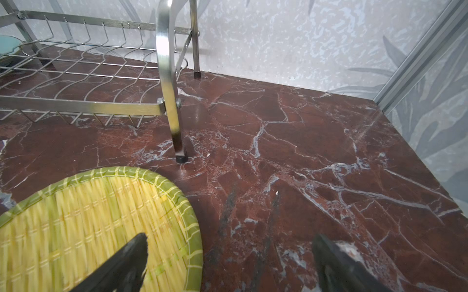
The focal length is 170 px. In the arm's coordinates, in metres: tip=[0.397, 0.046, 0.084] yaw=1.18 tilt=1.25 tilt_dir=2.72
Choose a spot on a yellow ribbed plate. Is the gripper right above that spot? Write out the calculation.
Yellow ribbed plate: pixel (64, 230)
Where the gripper would land: (218, 271)
Offset right in the image ≈ -0.142 m
Offset up in the image ≈ 0.027 m
Image right, in the arm's axes = (cos(yaw), sin(yaw)) = (cos(1.18), sin(1.18)) = (0.381, 0.925)
Image up, in the arm's axes = (-sin(yaw), cos(yaw)) = (-0.925, 0.381)
Move = offset right × image right + offset up × image up = -0.142 × (0.381, 0.925) + 0.027 × (-0.925, 0.381) = (-0.079, -0.121) m
Target = tip + move = (0.397, 0.046) + (-0.079, -0.121) = (0.318, -0.075) m
Length of the move = √((-0.079)² + (-0.121)²) = 0.145 m
Lined up (within 0.02 m)? 0.145 ≥ 0.02, so no
